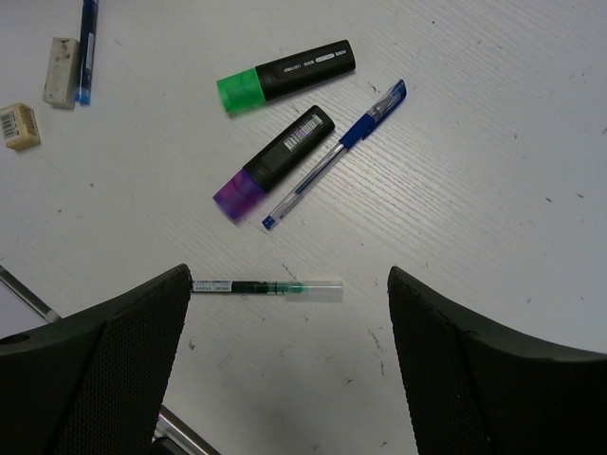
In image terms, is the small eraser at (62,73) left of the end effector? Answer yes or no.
yes
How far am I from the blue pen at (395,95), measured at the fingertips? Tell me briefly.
I'd put it at 18.9 centimeters.
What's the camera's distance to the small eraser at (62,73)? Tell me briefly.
It's about 29.9 centimeters away.
